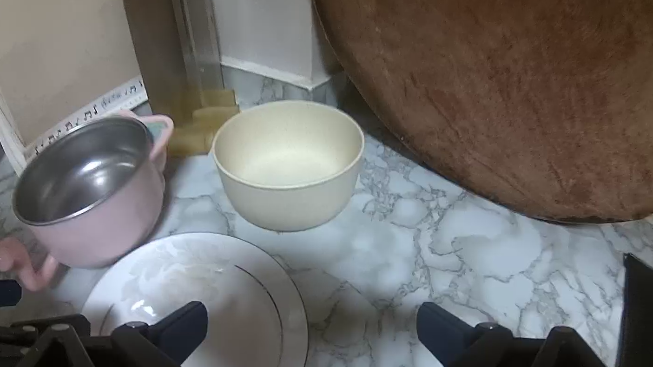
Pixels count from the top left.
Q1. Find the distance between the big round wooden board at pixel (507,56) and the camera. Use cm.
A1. 19.6

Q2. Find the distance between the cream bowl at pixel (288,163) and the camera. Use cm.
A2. 31.2

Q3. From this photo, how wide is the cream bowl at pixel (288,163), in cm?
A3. 10.8

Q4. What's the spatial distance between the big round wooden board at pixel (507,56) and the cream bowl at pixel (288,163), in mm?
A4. 207

